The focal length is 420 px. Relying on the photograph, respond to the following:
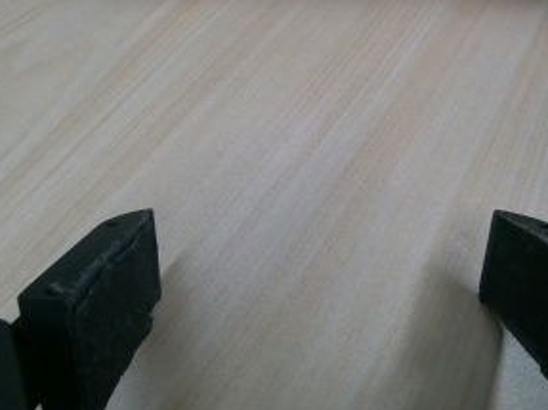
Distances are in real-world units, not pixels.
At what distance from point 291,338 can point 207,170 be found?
5.3 cm

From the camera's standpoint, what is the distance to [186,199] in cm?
11.7

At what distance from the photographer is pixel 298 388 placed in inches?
3.64

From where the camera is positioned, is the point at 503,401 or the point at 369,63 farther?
the point at 369,63

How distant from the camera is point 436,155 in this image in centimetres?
12.2

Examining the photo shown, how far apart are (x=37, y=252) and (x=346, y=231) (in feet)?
0.27

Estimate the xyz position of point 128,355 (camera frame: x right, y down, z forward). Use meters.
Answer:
(-0.026, 0.027, 0.075)

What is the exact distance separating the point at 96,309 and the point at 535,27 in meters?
0.17

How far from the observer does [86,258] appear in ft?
0.22

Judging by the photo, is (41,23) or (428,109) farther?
(41,23)

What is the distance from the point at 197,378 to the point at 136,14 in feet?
0.43

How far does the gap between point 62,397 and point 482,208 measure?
106mm

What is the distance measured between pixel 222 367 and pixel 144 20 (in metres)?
0.13

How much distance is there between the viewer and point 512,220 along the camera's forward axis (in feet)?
0.26

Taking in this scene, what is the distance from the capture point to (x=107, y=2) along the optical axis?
159mm

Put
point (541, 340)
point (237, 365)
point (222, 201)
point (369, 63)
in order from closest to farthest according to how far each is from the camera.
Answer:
point (541, 340)
point (237, 365)
point (222, 201)
point (369, 63)

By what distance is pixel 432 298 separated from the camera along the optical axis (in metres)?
0.10

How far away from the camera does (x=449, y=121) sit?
0.421 ft

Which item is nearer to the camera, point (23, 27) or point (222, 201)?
point (222, 201)

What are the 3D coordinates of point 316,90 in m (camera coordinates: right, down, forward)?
(0.014, -0.037, 0.135)

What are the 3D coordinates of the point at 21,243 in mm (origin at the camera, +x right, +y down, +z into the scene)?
(-67, 10, 111)

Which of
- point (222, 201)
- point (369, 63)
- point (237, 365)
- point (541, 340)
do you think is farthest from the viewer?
point (369, 63)

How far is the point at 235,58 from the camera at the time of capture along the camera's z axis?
143 millimetres
